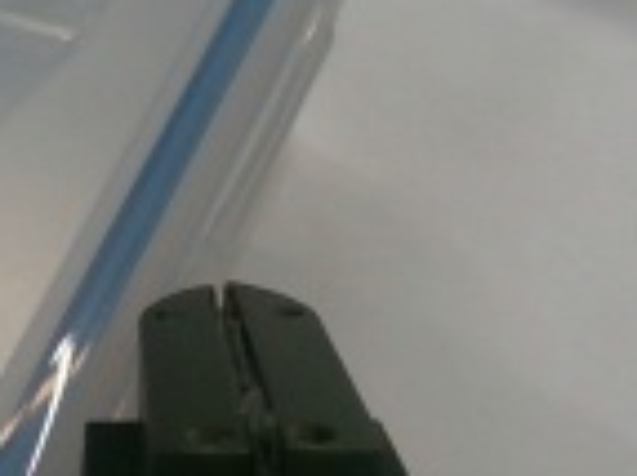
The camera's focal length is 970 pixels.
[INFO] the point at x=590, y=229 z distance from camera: 0.190 metres
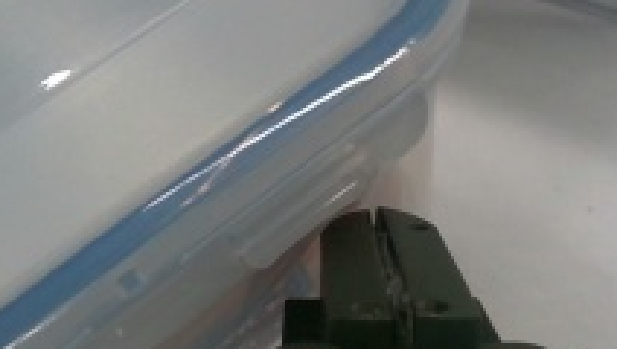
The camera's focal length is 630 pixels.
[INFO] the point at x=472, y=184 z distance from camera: 0.142 metres
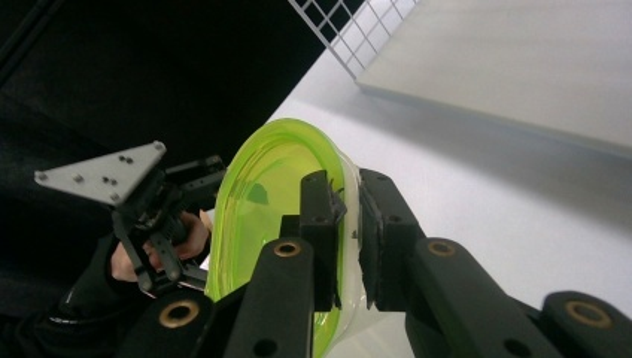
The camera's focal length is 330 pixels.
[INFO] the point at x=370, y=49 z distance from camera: 0.415 metres
